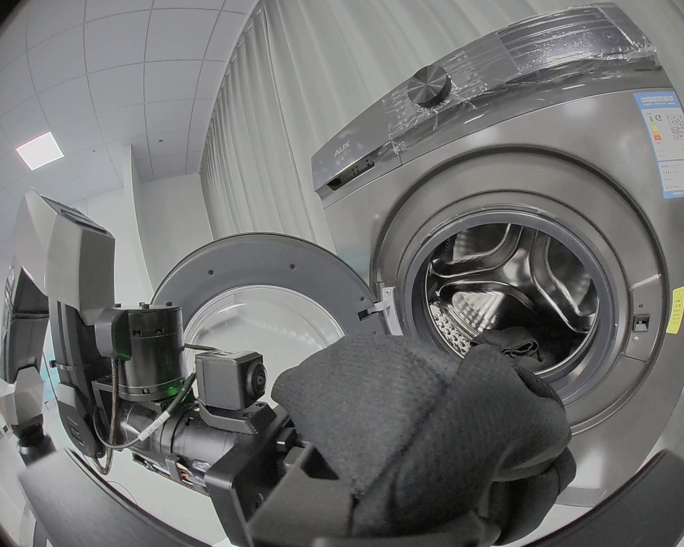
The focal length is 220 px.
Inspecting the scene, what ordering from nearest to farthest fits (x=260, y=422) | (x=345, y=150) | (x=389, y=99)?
(x=260, y=422) < (x=389, y=99) < (x=345, y=150)

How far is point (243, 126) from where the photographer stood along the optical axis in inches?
61.54

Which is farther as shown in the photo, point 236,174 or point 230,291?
point 236,174

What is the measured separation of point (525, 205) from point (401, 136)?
18.6 centimetres

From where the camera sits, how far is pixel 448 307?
1.961 feet

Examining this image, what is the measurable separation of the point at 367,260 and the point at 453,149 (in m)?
0.236

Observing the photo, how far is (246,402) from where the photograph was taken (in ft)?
0.339

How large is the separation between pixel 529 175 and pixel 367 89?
0.914 m

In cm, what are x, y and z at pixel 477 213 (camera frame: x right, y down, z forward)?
(16.7, -7.6, 23.6)

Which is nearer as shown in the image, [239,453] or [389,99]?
[239,453]

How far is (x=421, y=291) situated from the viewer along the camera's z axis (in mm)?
360

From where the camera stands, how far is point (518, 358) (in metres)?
0.323

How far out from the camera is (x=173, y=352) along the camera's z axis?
4.67 inches

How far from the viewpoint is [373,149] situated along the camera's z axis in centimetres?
30.5

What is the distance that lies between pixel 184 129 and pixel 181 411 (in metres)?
3.618

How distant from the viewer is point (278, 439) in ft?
0.323

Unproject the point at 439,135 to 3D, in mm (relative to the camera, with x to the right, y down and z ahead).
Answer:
(120, -177, 233)

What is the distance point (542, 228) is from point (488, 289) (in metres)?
0.369

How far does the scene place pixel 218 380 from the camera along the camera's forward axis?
103 millimetres

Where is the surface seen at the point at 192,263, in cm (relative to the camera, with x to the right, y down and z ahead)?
(-23.5, -1.8, 30.6)

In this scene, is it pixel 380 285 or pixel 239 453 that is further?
pixel 380 285

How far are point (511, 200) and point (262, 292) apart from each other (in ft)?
1.190

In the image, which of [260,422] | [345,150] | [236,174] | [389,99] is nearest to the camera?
[260,422]
